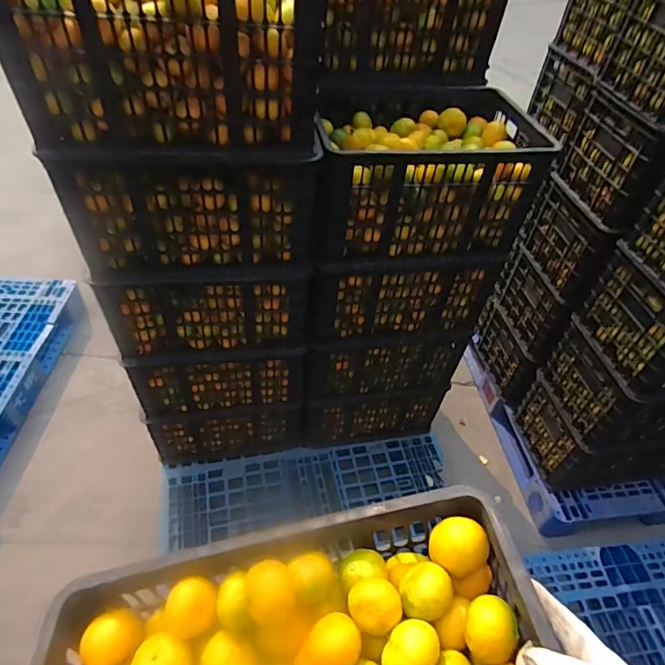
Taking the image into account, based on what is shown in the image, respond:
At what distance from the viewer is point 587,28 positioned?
4.566ft

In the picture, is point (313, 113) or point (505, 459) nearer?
point (313, 113)

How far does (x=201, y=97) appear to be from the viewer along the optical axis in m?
0.763

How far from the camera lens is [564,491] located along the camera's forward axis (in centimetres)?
168.1

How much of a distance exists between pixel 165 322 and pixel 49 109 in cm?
53.9

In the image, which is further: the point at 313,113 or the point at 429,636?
the point at 313,113

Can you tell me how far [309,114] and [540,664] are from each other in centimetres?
80.7

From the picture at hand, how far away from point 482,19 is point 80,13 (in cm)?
89.3

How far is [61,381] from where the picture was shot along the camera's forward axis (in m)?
2.122

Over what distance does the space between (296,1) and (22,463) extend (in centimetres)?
190.7

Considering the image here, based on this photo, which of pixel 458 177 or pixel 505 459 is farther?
pixel 505 459

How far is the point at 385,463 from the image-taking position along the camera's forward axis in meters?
1.735

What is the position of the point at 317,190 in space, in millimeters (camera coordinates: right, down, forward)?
(-31, -284, 926)

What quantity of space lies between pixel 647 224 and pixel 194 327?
1.189 m

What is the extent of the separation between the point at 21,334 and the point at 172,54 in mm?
1891

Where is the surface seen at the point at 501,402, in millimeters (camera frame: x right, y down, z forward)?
(728, 303, 1992)

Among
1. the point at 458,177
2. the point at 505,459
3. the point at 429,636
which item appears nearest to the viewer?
the point at 429,636

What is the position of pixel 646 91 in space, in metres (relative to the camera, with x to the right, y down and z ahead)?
(0.767, -0.588, 1.128)

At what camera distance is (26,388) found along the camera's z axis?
6.412ft

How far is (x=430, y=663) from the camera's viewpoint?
1.425 ft

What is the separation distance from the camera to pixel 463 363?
227.6 cm

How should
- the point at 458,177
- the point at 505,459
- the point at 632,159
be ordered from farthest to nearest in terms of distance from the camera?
1. the point at 505,459
2. the point at 632,159
3. the point at 458,177

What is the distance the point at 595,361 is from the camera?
4.598 feet
